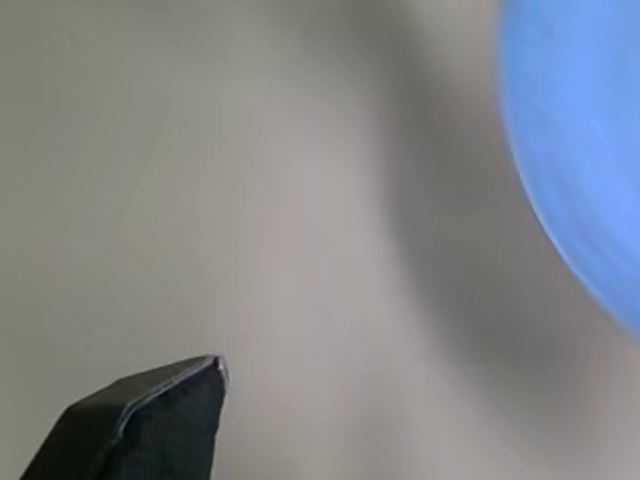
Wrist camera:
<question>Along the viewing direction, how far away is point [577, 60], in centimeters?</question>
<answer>24.3 cm</answer>
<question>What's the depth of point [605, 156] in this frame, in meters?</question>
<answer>0.239 m</answer>
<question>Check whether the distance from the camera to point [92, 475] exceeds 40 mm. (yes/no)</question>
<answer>Yes</answer>
